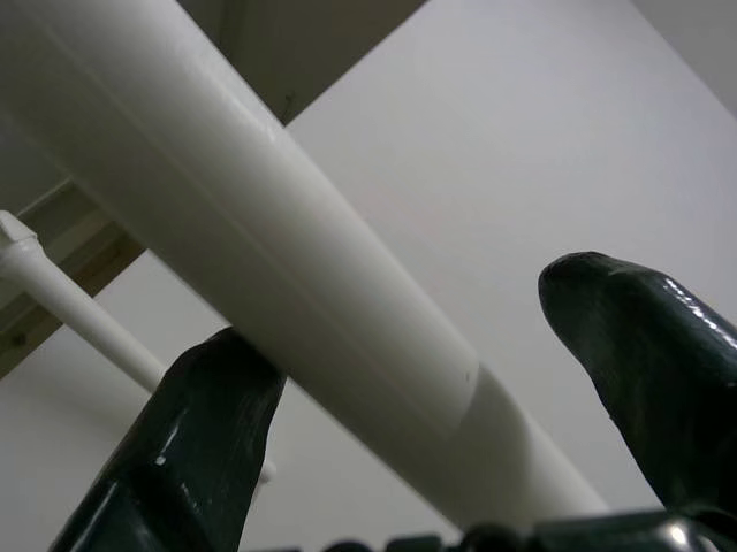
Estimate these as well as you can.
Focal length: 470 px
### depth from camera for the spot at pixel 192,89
Approximately 6.3 centimetres.

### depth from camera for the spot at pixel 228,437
Approximately 6.9 centimetres.

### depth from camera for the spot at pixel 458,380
Approximately 8.4 centimetres.

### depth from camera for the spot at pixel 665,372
Approximately 6.4 centimetres.

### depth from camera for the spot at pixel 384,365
Approximately 7.7 centimetres.

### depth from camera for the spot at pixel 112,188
Approximately 6.6 centimetres.

